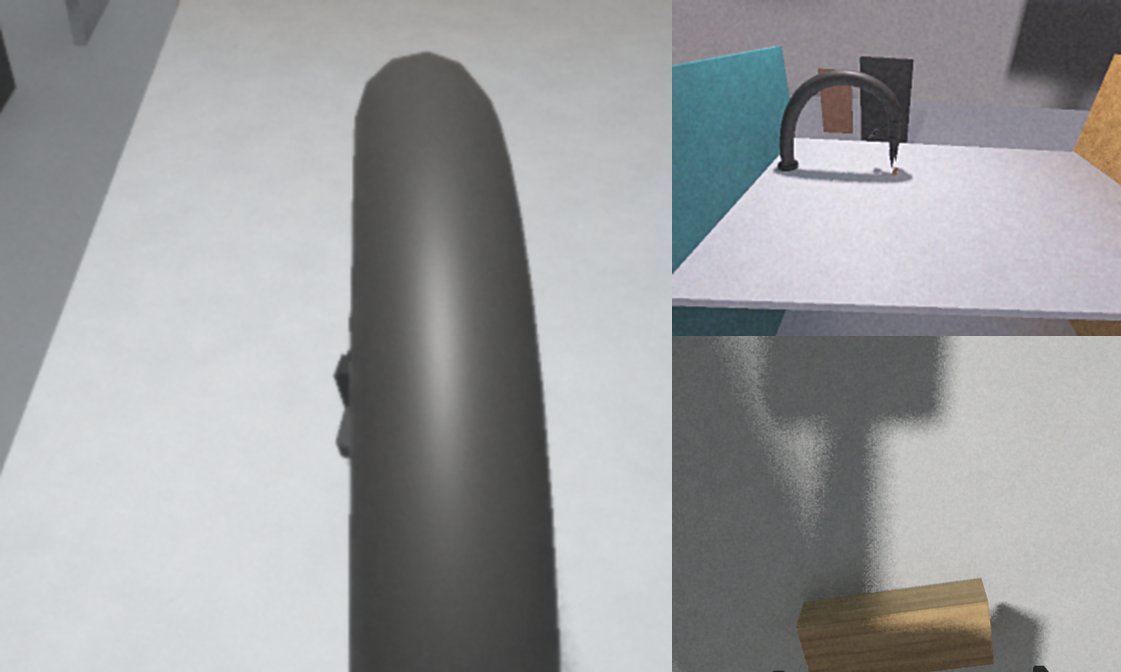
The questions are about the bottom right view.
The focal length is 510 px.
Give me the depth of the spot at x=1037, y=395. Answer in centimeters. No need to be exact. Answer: About 14 centimeters.
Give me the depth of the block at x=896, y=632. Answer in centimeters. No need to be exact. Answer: About 15 centimeters.
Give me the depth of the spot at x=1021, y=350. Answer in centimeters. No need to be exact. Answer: About 14 centimeters.
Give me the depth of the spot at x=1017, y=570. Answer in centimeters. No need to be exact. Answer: About 16 centimeters.
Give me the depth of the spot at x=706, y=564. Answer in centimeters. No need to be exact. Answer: About 16 centimeters.
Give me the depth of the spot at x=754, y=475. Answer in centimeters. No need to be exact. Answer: About 15 centimeters.
